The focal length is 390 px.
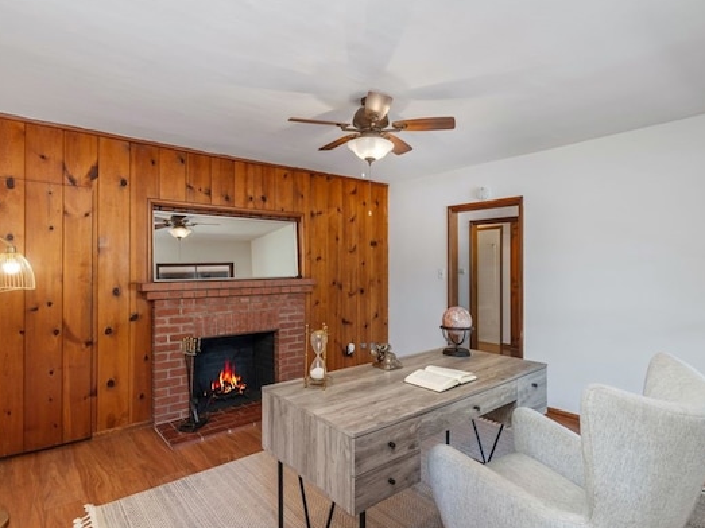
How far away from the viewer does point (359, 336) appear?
15.9 ft

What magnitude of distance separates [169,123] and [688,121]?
3795 millimetres

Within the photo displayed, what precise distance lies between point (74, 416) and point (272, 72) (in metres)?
2.91

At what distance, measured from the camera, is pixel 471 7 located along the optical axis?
5.31ft

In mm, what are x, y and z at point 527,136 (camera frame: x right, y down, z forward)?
(1453, -1056, 3227)

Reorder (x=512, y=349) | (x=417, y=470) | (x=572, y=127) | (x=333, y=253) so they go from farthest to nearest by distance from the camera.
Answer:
(x=512, y=349), (x=333, y=253), (x=572, y=127), (x=417, y=470)

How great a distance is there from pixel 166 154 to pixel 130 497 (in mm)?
2616

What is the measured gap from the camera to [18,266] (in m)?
2.13

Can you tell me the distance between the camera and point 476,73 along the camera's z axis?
2163 millimetres

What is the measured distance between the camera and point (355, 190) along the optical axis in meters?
4.84

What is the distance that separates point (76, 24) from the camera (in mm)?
1739

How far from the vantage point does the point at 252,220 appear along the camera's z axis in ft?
13.0

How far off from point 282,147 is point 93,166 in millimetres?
1490

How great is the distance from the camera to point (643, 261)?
302 centimetres

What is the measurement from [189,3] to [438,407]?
1.97m

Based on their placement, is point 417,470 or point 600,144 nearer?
point 417,470

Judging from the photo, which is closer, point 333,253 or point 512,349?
point 333,253

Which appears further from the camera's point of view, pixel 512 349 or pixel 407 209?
pixel 512 349

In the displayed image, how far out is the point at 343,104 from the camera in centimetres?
255

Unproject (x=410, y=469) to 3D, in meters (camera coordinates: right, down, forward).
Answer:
(0.23, 0.82, 1.55)

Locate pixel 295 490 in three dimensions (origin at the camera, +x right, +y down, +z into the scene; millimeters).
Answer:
(-343, 1376, 2358)

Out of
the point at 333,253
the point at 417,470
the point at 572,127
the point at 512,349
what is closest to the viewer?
the point at 417,470

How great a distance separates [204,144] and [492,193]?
2815mm
